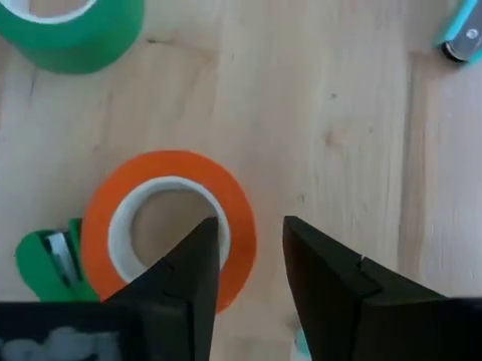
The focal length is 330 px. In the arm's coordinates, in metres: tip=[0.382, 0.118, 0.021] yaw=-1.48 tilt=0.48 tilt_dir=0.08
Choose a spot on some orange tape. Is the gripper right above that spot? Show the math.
Orange tape: at (171, 226)
Where the gripper would land: (257, 233)
Error right in the picture ≈ -0.033 m
Error up in the picture ≈ 0.002 m
Picture right, in the arm's axes = (cos(yaw), sin(yaw)) = (cos(-1.48), sin(-1.48)) = (0.091, -0.996)
Picture up, in the arm's axes = (-sin(yaw), cos(yaw)) = (0.996, 0.091)
Move = error right × picture right + error up × picture up = -0.033 × (0.091, -0.996) + 0.002 × (0.996, 0.091) = (-0.001, 0.033) m
Target = tip + move = (0.382, 0.118) + (-0.001, 0.033) = (0.381, 0.151) m
Length of the move = √((-0.001)² + 0.033²) = 0.033 m
Lined up (within 0.02 m)? 0.033 ≥ 0.02, so no
